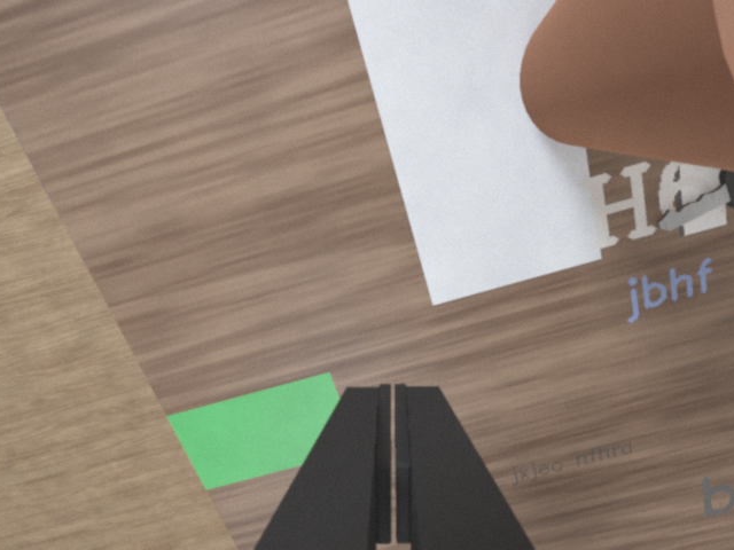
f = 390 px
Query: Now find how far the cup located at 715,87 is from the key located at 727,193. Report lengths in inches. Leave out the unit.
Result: 5.3
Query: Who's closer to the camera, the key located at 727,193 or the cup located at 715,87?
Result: cup
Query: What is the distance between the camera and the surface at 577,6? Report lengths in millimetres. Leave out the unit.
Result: 84
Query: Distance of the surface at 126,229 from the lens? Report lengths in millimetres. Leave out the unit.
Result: 167
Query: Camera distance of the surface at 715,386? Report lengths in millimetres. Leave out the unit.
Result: 171
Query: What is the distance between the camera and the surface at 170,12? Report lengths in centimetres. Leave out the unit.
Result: 14.3
